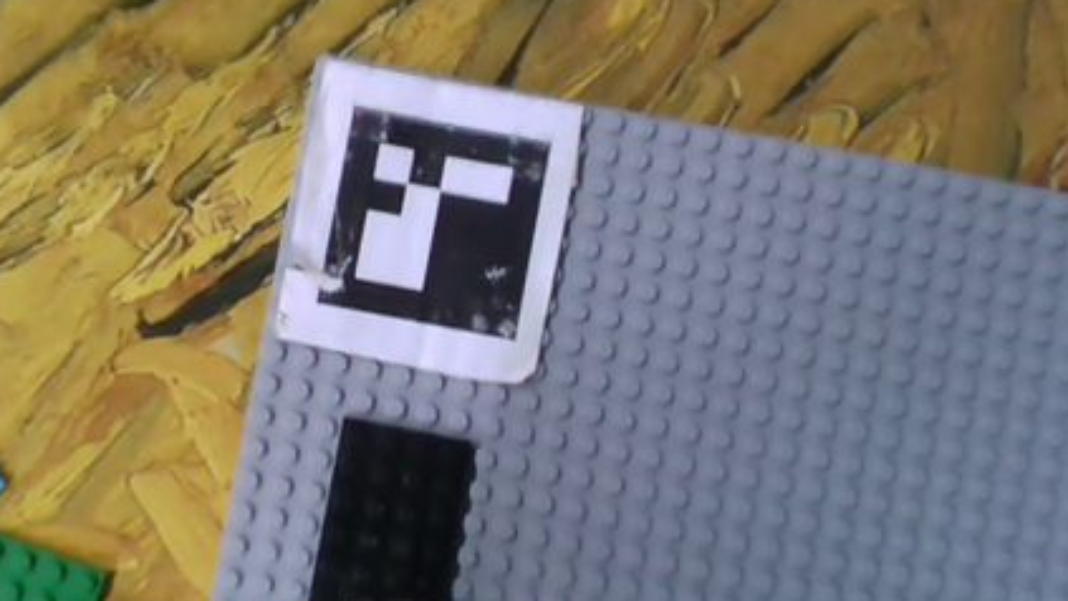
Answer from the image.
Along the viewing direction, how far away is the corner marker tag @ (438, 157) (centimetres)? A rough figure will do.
28 centimetres.
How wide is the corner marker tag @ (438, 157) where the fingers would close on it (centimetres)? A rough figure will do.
7 centimetres.
